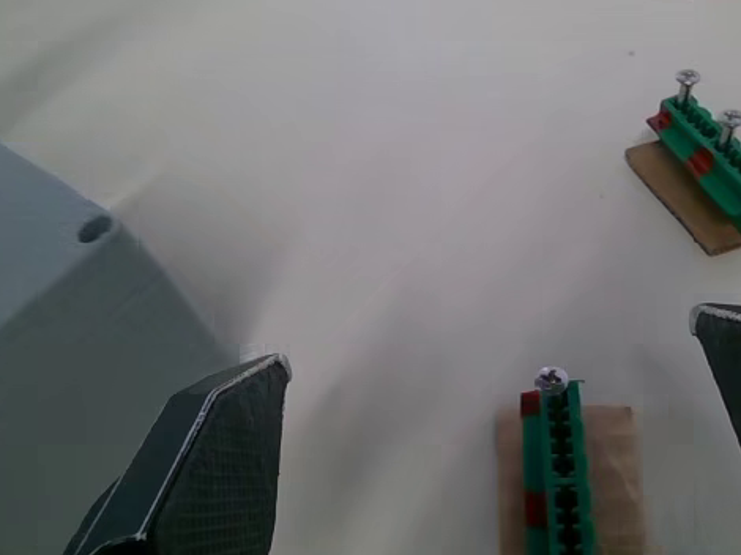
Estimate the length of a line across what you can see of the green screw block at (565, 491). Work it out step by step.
Actual span ≈ 1.3 cm
Edge pixels: (524, 497), (590, 489)
Span in pixels = √((590 − 524)² + (497 − 489)²) = 66 px
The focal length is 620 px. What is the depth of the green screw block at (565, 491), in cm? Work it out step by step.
Depth = focal length × actual span / span in pixels = 620 × 1.3 / 66 = 12.2 cm
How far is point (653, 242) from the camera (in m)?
0.169
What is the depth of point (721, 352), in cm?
9.7
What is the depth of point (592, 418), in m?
0.128
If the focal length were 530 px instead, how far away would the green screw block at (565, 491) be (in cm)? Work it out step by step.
Depth = focal length × actual span / span in pixels = 530 × 1.3 / 66 = 10.4 cm
